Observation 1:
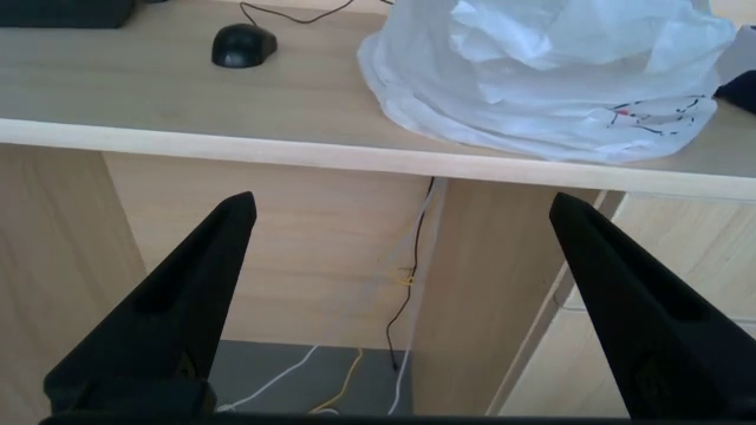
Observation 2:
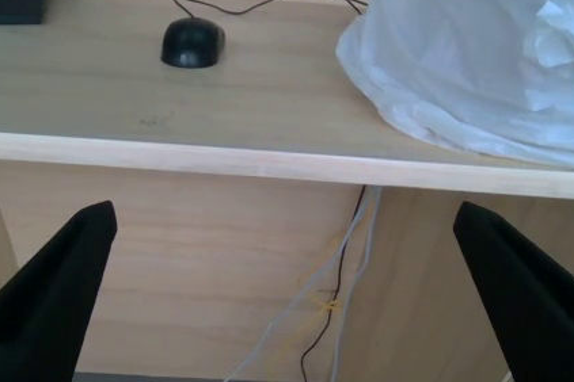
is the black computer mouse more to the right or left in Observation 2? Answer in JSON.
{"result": "left"}
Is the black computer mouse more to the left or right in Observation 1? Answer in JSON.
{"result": "left"}
